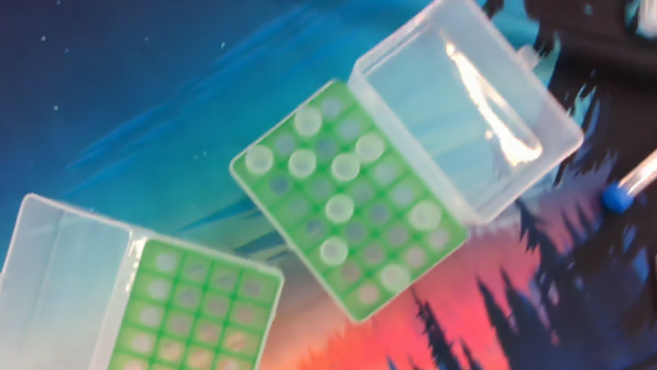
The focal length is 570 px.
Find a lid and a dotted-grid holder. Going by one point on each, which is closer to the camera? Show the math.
Lid: pixel (61, 287), depth ≈ 47.6 cm
Dotted-grid holder: pixel (332, 185), depth ≈ 33.7 cm
Compare the depths: 33.7 < 47.6
Answer: dotted-grid holder
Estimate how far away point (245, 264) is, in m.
0.34
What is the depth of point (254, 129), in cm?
47.3
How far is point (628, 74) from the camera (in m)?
0.46
